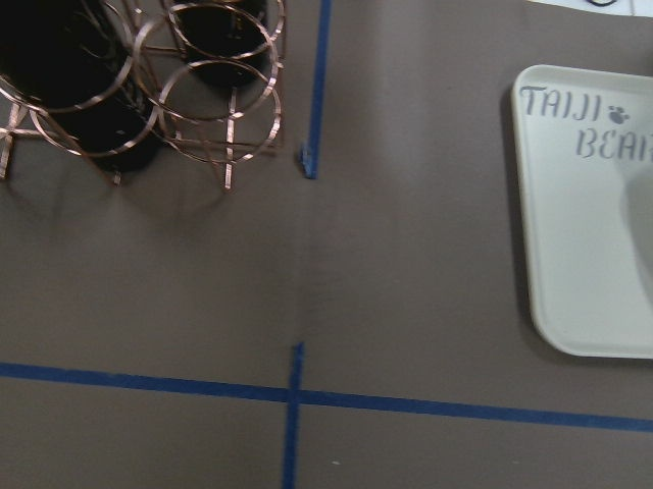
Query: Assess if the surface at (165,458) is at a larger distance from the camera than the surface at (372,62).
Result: no
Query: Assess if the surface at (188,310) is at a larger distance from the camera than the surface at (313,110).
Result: no
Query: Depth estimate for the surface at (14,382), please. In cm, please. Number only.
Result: 34.1
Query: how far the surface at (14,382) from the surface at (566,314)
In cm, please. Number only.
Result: 42.9
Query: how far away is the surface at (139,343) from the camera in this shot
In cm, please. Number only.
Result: 35.7
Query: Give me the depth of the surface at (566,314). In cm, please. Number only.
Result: 39.2
